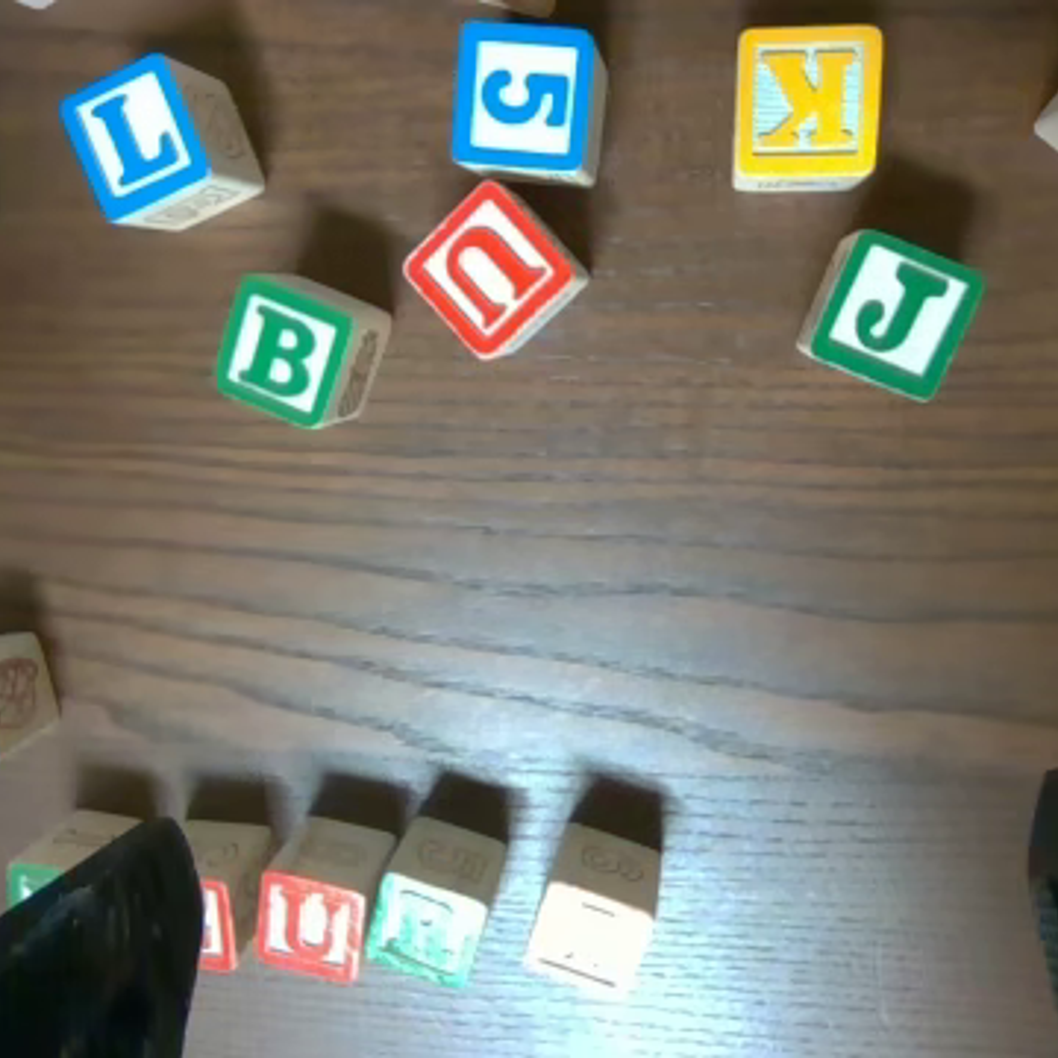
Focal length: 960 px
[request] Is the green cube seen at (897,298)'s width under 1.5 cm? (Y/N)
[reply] N
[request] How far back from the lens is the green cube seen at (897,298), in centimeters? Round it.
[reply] That's 21 cm.
